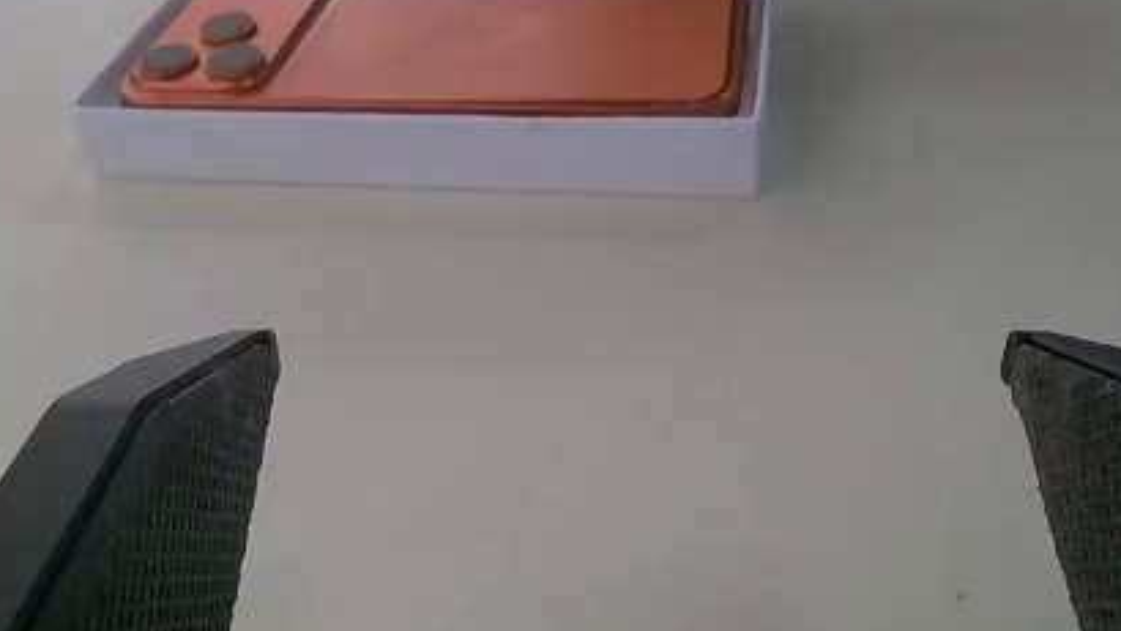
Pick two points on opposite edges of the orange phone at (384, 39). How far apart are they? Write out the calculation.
True size ≈ 15.7 cm
Edge pixels: (154, 39), (745, 39)
Apparent size = 745 − 154 = 591 px
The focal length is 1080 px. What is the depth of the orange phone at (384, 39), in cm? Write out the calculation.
Distance = focal length × true size / apparent size = 1080 × 15.7 / 591 = 28.7 cm
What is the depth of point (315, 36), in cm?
28.3
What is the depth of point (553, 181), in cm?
26.5
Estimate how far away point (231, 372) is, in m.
0.09
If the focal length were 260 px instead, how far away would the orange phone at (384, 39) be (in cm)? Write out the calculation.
Distance = focal length × true size / apparent size = 260 × 15.7 / 591 = 6.9 cm
